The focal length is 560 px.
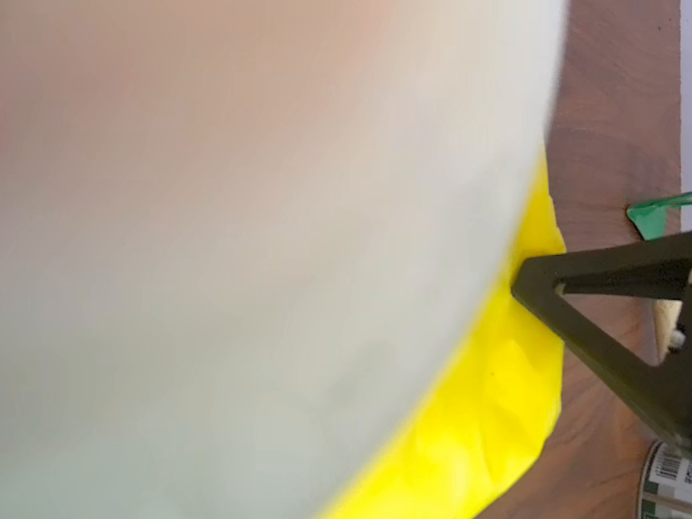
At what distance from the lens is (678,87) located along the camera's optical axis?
1.349ft

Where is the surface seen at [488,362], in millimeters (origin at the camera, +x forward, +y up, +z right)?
(218, -37, 56)

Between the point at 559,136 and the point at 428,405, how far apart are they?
15.1cm

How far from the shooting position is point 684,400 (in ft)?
0.528

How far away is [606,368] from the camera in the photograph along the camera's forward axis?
0.185 metres

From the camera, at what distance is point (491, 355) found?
21.9cm

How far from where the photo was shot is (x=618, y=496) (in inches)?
13.01

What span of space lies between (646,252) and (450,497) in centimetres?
10.6

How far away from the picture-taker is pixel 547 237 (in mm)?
234

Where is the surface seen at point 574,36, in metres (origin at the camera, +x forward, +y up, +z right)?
(0.279, 0.110, 0.122)

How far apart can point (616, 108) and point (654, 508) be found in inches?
8.71

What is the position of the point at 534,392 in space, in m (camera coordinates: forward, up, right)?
(0.227, -0.050, 0.077)

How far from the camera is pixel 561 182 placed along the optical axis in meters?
0.278

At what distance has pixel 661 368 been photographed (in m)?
0.170

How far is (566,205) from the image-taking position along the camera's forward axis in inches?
11.14
